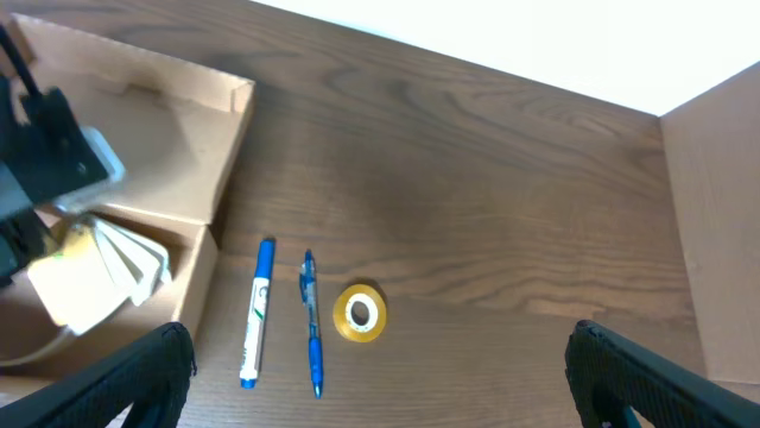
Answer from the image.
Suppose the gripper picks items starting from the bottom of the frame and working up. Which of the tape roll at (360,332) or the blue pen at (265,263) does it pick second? The blue pen.
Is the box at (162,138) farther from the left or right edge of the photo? Right.
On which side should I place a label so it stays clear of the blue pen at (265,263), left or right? Right.
